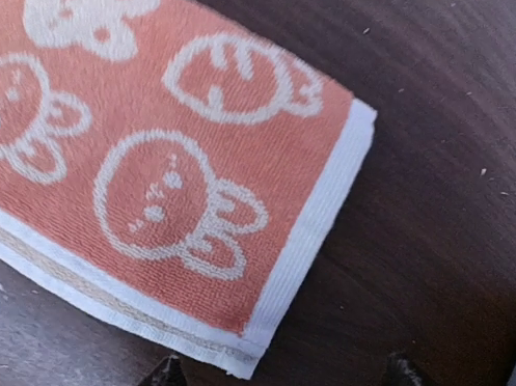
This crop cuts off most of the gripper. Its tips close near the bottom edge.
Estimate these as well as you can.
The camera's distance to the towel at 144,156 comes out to 12.4 cm.
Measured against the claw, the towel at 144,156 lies left.
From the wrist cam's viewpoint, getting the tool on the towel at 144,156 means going up.
